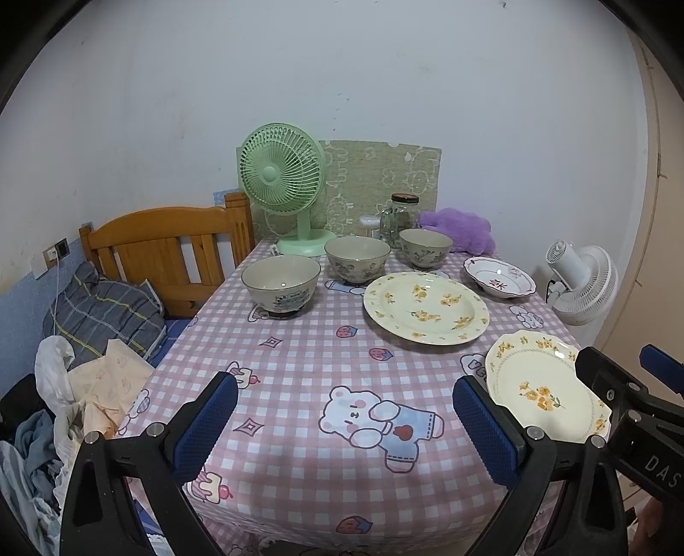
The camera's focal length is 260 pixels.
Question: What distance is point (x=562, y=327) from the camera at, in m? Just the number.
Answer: 0.387

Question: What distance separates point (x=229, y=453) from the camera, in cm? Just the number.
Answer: 21.8

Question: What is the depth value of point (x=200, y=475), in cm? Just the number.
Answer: 18.9

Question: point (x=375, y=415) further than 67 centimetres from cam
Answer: Nope.

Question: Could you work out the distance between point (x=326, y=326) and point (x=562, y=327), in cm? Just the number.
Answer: 46.1

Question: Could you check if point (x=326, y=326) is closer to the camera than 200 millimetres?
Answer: Nope.

